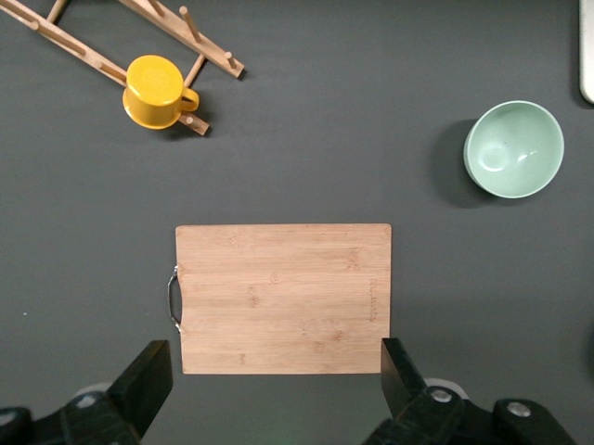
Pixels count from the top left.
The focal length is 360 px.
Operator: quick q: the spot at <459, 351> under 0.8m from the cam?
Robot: Yes
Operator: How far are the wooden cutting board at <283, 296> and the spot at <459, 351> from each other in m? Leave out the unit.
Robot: 0.301
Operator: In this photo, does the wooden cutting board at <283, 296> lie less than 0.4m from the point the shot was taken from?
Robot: No
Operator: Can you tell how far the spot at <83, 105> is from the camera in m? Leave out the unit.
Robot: 0.547
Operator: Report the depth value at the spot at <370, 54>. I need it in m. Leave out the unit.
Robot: 0.538
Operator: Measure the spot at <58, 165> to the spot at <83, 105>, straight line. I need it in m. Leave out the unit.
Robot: 0.102
